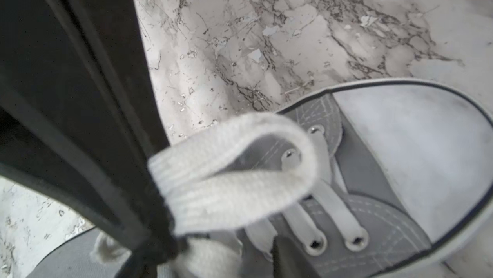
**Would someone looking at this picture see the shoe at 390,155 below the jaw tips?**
no

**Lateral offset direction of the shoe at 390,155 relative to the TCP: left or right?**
right

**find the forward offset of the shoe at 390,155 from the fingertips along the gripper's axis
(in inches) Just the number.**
1.1

